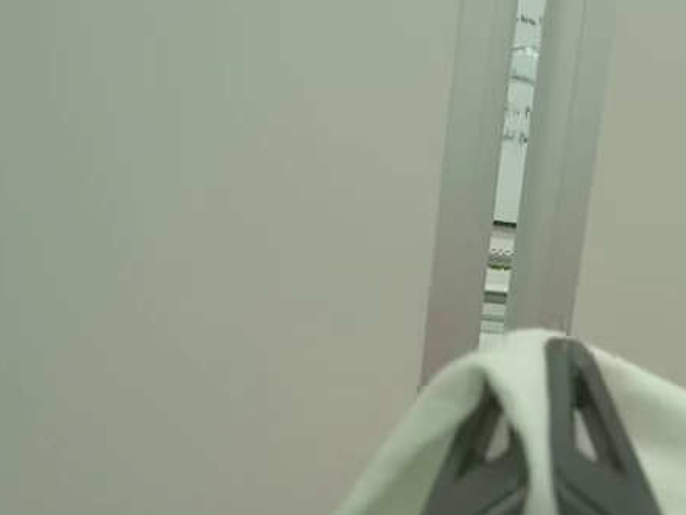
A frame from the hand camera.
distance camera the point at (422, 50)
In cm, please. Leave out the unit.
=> 40.7
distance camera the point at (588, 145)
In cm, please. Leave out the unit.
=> 43.5
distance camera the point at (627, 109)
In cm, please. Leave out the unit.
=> 42.8
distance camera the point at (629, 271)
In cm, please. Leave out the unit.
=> 42.9
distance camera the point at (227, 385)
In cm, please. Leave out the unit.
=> 39.1
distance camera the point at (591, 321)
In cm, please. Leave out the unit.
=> 42.7
